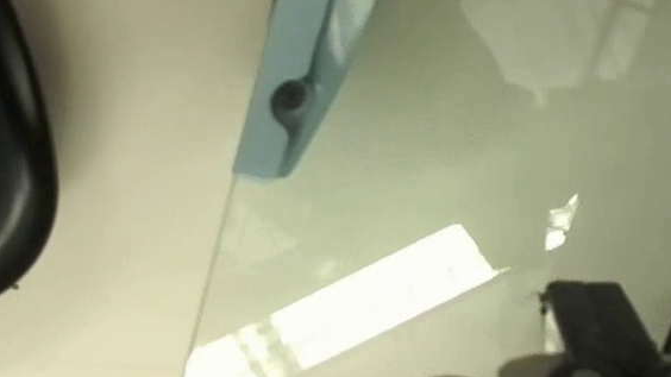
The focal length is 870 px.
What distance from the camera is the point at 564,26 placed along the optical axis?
219 mm

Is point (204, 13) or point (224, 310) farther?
point (224, 310)

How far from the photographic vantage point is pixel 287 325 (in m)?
0.244

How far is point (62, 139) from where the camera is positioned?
0.746 feet

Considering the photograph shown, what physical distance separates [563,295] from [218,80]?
0.352ft

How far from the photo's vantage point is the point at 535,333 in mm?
246

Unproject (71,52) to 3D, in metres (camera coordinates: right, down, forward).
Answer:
(-0.063, -0.033, 0.221)

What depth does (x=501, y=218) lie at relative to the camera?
0.235 meters

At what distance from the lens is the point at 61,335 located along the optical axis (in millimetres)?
244

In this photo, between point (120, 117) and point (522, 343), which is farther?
point (522, 343)

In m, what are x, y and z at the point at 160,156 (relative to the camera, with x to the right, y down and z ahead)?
(-0.044, -0.008, 0.229)

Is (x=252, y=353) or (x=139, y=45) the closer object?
(x=139, y=45)

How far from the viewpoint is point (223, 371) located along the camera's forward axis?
9.78 inches

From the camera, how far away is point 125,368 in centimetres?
24.8

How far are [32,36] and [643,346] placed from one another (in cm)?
16.0

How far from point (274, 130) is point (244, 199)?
5.8 cm

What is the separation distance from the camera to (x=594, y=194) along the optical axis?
233 mm

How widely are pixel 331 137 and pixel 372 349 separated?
0.207 feet

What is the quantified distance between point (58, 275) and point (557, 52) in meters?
0.143

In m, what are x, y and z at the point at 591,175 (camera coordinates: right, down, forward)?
(0.069, -0.004, 0.231)

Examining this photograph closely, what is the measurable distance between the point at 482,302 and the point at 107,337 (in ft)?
0.341
